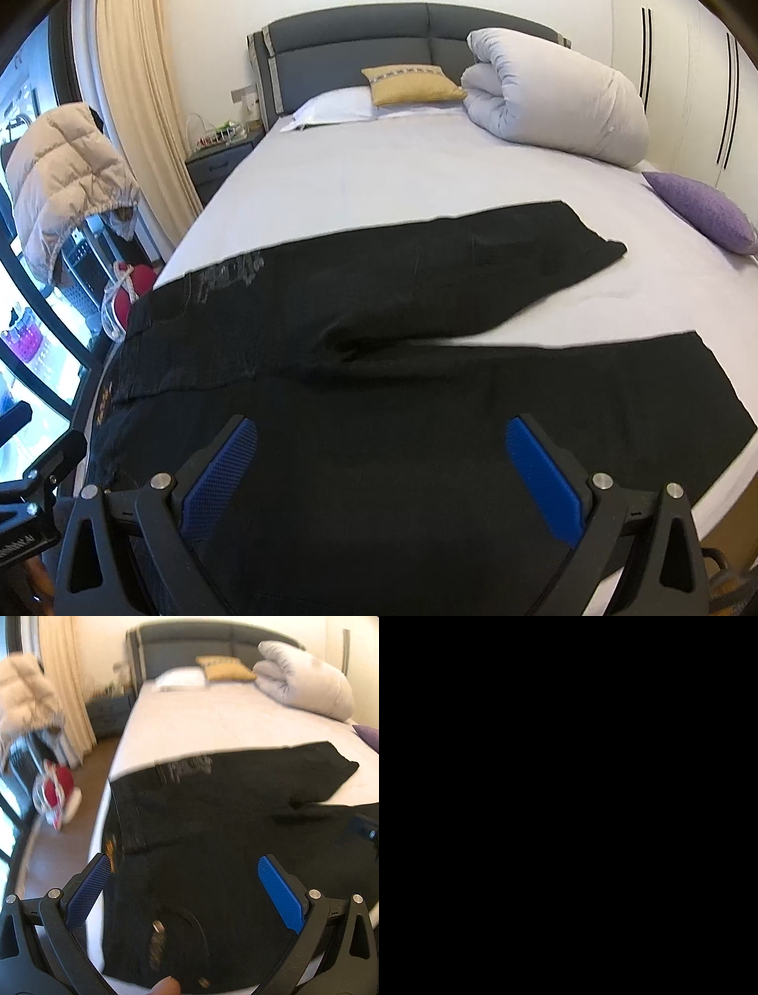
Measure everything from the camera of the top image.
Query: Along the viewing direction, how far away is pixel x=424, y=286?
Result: 29.8 centimeters
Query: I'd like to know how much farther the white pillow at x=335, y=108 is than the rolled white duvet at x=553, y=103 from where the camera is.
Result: 48.3 centimeters
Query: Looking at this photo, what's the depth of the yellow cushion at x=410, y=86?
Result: 99.9 centimeters
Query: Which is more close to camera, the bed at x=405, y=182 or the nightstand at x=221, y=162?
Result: the bed
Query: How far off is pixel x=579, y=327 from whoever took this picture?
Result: 26.2 centimeters
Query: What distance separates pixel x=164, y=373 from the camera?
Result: 23.9 centimeters
